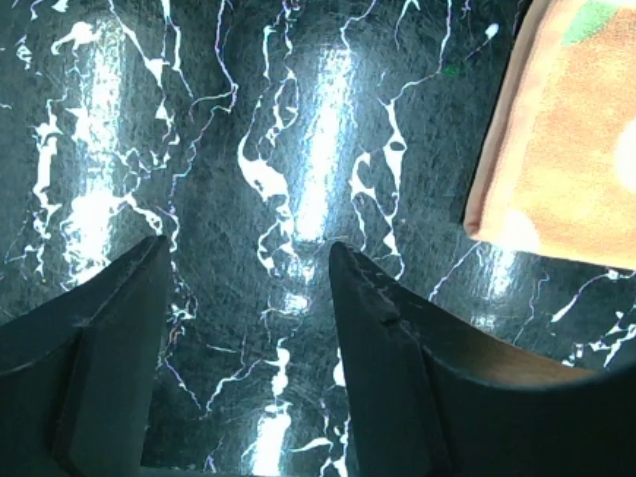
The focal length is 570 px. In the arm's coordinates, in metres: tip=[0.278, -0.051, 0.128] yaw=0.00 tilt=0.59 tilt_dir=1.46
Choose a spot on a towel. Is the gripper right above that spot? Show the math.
Towel: at (600, 173)
Going straight down, the gripper lands at: (234, 149)
Error right in the image ≈ 0.174 m
Error up in the image ≈ -0.010 m
Image right, in the arm's axes = (cos(yaw), sin(yaw)) = (cos(0.00), sin(0.00)) = (1.000, 0.000)
Image up, in the arm's axes = (-sin(yaw), cos(yaw)) = (0.000, 1.000)
Move = error right × image right + error up × image up = 0.174 × (1.000, 0.000) + (-0.010) × (0.000, 1.000) = (0.174, -0.010) m
New position = tip + move = (0.278, -0.051) + (0.174, -0.010) = (0.452, -0.061) m
Length of the move = √(0.174² + (-0.010)²) = 0.174 m
Lined up (within 0.02 m)? 0.174 ≥ 0.02, so no
